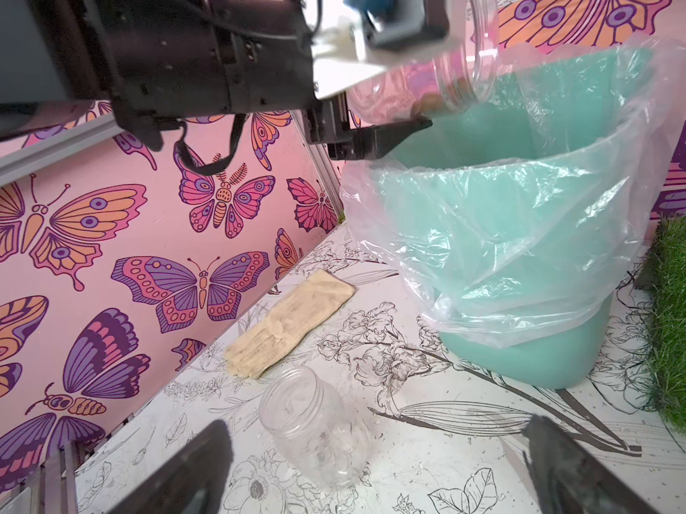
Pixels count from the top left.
Fingertips to the jar @ (320, 436), what's the distance in centimetres?
Something like 22.2cm.
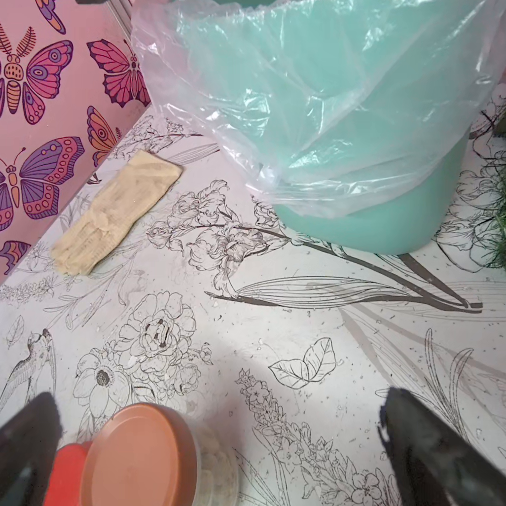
Fingertips to the jar @ (161, 469), what's the distance in centimetres?
Something like 16.4cm.
